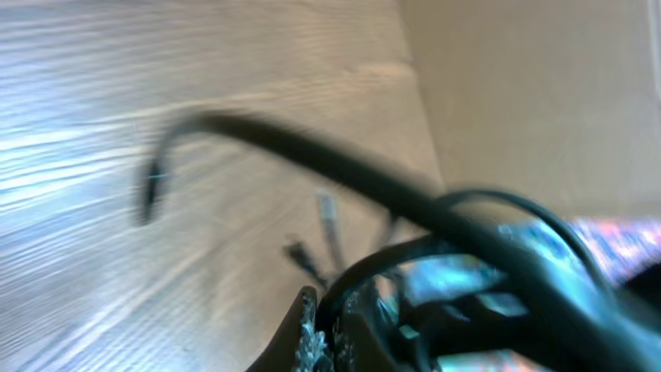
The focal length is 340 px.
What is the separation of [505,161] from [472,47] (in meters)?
0.269

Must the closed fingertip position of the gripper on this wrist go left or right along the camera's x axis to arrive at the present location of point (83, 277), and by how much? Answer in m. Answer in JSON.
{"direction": "left", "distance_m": 0.221}

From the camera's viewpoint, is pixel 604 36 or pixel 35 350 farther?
pixel 604 36

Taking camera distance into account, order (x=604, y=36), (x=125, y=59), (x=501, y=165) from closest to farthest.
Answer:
(x=125, y=59) < (x=604, y=36) < (x=501, y=165)

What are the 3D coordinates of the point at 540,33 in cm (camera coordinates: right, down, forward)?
(40.7, -29.8, 64.8)

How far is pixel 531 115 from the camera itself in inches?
27.91

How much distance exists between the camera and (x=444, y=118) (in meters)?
0.817

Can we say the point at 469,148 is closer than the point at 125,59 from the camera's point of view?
No

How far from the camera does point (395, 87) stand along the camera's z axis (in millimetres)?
734

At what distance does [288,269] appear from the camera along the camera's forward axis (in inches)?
18.52

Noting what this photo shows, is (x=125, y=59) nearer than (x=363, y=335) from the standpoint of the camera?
No

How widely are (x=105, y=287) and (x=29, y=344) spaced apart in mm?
62

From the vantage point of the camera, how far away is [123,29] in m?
0.339

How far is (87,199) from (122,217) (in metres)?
0.033

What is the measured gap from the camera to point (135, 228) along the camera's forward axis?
0.331 meters

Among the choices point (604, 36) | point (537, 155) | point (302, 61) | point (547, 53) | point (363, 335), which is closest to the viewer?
point (363, 335)

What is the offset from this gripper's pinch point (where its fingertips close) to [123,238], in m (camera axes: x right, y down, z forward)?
(-0.200, 0.016, 0.227)

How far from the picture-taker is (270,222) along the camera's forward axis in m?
0.453

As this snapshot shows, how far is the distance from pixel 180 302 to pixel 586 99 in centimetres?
77.4

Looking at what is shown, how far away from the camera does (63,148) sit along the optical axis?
29.4 centimetres

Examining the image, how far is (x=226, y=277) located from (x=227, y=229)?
0.185 feet

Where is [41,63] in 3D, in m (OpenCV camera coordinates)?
(-0.251, -0.107, 0.288)

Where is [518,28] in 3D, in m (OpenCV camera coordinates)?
(0.375, -0.316, 0.665)

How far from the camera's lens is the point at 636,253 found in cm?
68.2

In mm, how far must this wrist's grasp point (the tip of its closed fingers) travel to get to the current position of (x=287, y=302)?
394

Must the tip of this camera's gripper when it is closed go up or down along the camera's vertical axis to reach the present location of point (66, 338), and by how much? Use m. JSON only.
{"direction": "down", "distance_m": 0.096}

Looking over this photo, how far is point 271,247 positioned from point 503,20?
64.1 cm
